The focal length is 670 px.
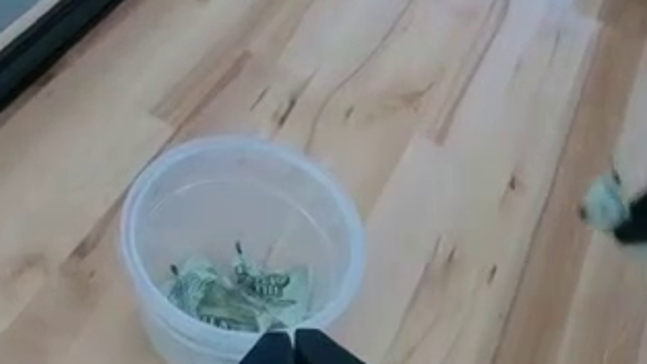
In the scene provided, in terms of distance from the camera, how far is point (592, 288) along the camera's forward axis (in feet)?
1.403

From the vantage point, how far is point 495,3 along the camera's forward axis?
591mm

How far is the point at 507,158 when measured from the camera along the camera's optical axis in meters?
0.480

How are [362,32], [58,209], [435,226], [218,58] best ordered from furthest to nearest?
[362,32] → [218,58] → [435,226] → [58,209]

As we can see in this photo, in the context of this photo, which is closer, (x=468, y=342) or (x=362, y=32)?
(x=468, y=342)

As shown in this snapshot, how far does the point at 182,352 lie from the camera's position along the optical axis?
0.320 metres

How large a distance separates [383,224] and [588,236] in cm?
13.8

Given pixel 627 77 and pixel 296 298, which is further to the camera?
pixel 627 77

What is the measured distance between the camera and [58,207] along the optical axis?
36.4 cm

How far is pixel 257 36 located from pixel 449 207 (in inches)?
7.30

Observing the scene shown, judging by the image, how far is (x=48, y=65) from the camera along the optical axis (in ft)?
1.399

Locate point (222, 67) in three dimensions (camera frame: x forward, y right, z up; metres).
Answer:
(0.467, -0.071, 0.079)

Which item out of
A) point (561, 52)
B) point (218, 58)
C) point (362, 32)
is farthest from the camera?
point (561, 52)

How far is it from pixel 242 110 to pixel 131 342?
0.180 meters

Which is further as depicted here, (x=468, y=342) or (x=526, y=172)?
(x=526, y=172)

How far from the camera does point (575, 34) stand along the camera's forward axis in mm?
590

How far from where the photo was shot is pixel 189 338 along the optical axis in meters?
0.270

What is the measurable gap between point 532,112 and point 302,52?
17.3 cm

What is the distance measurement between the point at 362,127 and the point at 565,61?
0.199 m

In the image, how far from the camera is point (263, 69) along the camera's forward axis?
0.475m

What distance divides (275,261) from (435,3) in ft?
0.971

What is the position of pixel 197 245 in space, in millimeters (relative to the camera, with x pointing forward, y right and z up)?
(374, -72, -36)

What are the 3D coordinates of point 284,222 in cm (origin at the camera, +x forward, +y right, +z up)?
(36.1, -2.2, -2.2)
